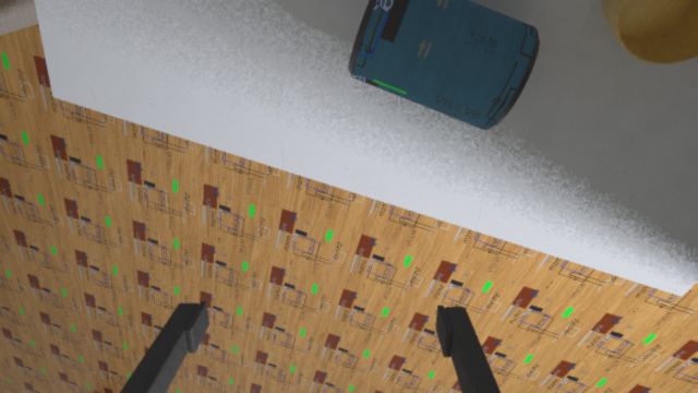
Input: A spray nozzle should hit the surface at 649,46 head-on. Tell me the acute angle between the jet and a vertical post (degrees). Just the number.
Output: 84
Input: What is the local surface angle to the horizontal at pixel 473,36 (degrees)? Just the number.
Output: 41
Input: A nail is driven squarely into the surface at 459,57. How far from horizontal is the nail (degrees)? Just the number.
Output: 71
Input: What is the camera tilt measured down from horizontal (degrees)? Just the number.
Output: 54
